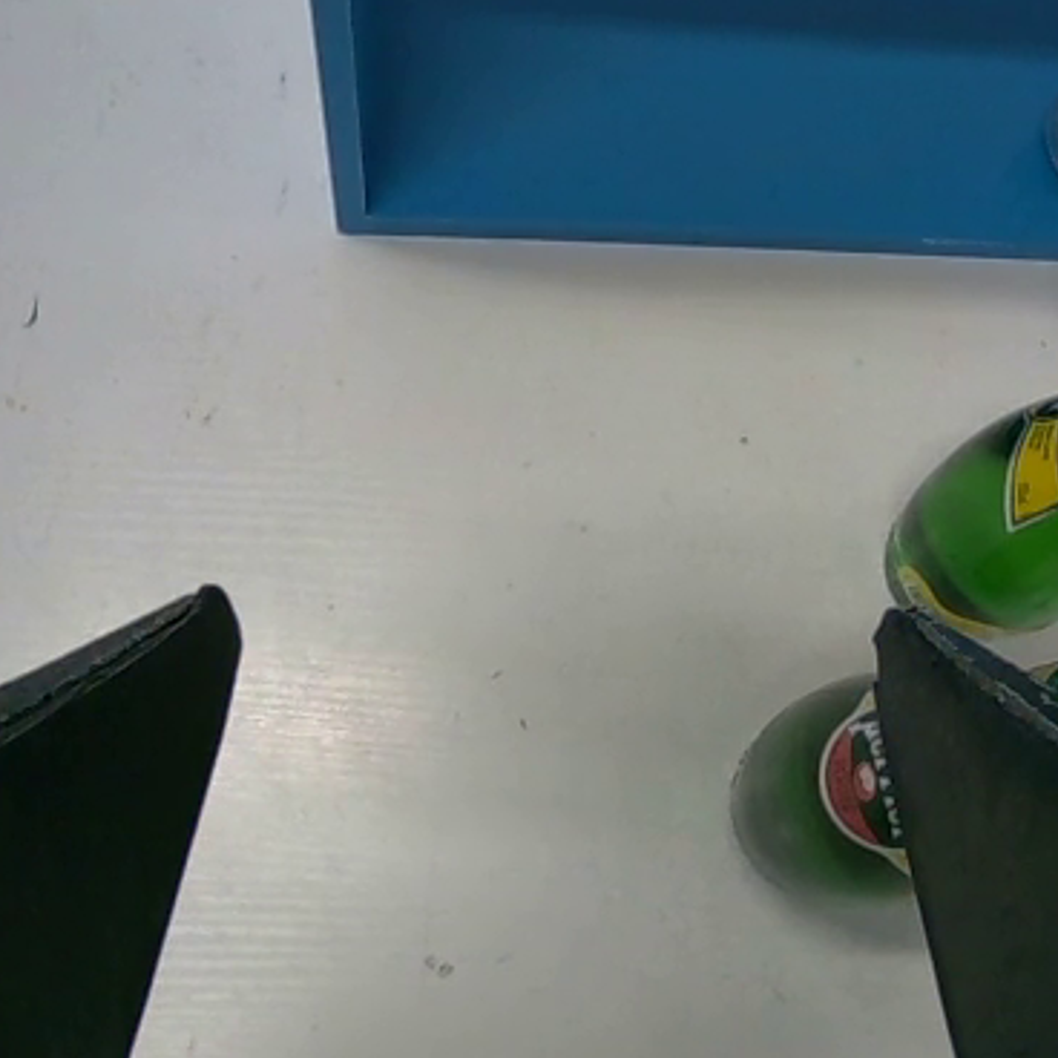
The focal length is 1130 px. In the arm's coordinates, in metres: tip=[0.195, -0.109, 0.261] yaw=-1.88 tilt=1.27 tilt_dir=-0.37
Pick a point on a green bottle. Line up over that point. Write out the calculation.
Green bottle: pixel (815, 812)
Spot straight below the gripper: (448, 823)
Offset right in the image ≈ 0.097 m
Offset up in the image ≈ -0.004 m
Image right, in the arm's axes = (cos(yaw), sin(yaw)) = (cos(-1.88), sin(-1.88)) = (-0.304, -0.953)
Image up, in the arm's axes = (-sin(yaw), cos(yaw)) = (0.953, -0.304)
Move = offset right · image right + offset up · image up = 0.097 · (-0.304, -0.953) + (-0.004) · (0.953, -0.304) = (-0.033, -0.091) m
New position = tip + move = (0.195, -0.109) + (-0.033, -0.091) = (0.162, -0.200) m
Length of the move = √((-0.033)² + (-0.091)²) = 0.097 m
Lined up before the move (within 0.02 m)? 0.097 ≥ 0.02, so no
